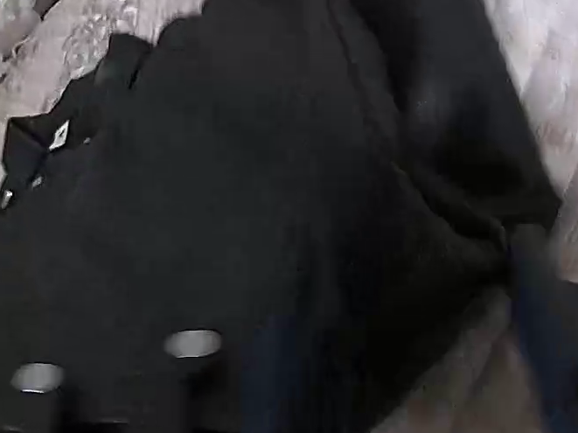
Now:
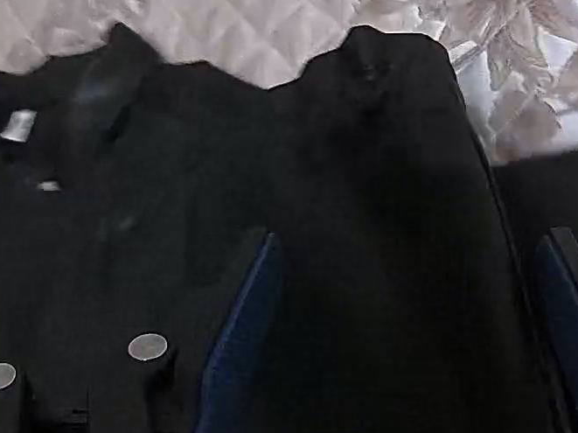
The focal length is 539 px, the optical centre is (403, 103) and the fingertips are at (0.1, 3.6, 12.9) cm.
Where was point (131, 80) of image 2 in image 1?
[132, 55]
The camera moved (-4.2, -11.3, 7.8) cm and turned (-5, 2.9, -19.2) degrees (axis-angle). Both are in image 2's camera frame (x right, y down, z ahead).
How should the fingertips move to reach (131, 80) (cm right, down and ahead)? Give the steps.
Match in image 1: (132, 55)
Lens distortion: too large to triangulate
Depth ≈ 24.5 cm
Right of the camera ≈ -13.6 cm
Down from the camera ≈ -1.2 cm
Offset = (right, down, depth) - fingertips = (-13.6, -1.2, 24.5) - (0.1, 3.6, 12.9) = (-13.7, -4.8, 11.6) cm
Between the fingers? no
